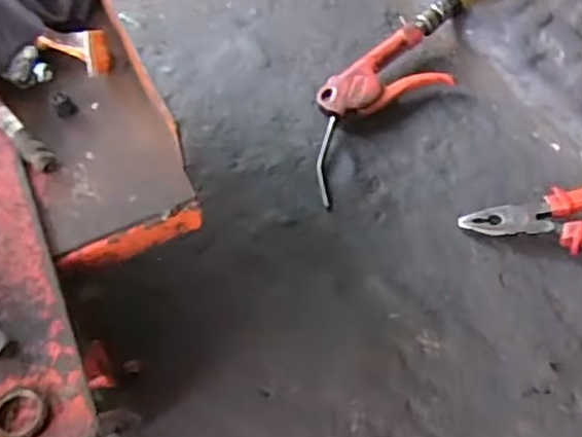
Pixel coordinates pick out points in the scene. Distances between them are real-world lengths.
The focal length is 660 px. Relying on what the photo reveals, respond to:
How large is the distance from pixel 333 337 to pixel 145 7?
463 millimetres

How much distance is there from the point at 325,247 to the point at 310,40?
0.844 feet

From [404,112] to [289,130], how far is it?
11.2 cm

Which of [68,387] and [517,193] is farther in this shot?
[517,193]

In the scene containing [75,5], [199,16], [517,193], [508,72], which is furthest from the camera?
[199,16]

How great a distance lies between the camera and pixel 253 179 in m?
0.609

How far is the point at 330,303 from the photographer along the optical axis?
21.12 inches

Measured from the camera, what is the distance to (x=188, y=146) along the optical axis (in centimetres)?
63.9

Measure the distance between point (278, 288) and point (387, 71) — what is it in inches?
10.12

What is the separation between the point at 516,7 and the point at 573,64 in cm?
10.5

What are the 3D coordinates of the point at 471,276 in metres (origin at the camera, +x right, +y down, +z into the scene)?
(0.146, 0.047, 0.535)

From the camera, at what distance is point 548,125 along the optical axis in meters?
0.599

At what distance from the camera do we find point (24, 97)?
17.55 inches

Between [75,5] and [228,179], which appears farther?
[228,179]

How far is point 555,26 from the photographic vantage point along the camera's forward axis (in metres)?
0.648

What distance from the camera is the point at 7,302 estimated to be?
0.357 meters

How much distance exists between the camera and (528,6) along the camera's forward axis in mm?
680

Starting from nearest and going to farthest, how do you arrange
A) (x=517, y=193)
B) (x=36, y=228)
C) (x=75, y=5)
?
(x=36, y=228) < (x=75, y=5) < (x=517, y=193)

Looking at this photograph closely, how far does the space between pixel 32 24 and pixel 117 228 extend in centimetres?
17.7

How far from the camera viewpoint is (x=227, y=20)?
2.418 ft

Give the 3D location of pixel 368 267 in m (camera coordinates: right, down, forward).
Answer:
(0.064, 0.041, 0.548)

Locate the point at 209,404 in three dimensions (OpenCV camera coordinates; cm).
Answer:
(-5.9, 13.5, 48.7)

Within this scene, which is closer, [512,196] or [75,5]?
[75,5]
